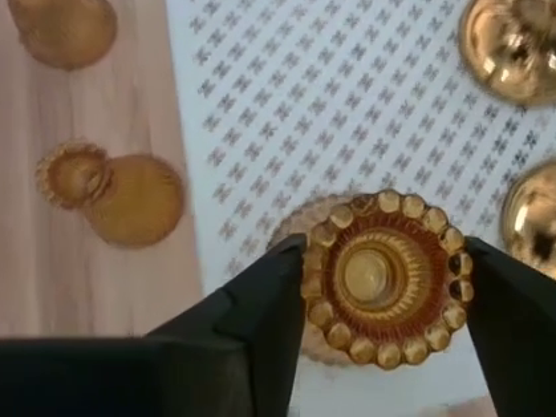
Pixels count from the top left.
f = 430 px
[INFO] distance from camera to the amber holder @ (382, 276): 9.9 centimeters
